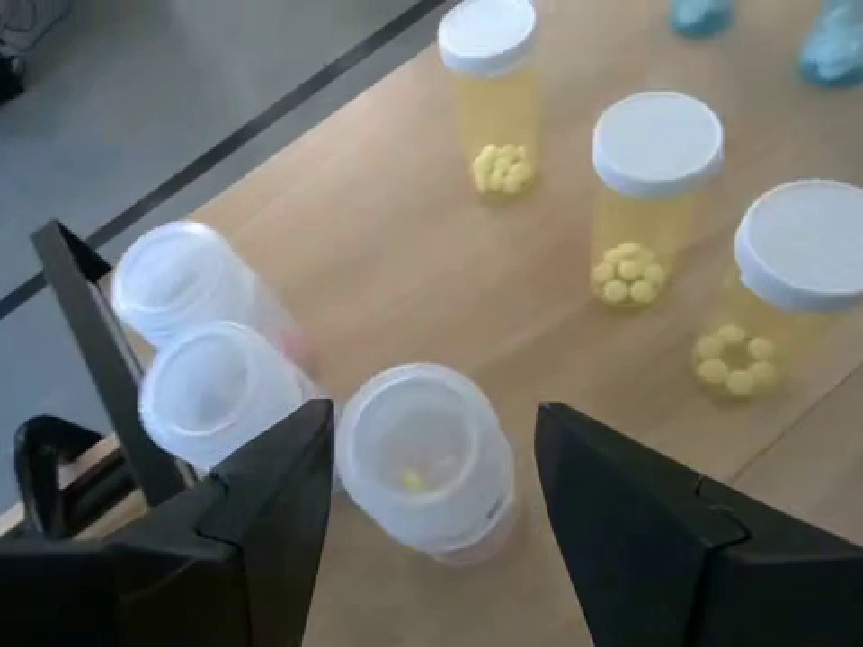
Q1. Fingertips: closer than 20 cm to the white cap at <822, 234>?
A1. yes

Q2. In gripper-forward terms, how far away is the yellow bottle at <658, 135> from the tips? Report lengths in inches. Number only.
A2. 1.4

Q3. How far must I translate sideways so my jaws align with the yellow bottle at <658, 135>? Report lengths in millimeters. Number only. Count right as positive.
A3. 48

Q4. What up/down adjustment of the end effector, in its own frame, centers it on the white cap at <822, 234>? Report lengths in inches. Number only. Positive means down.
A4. -1.4

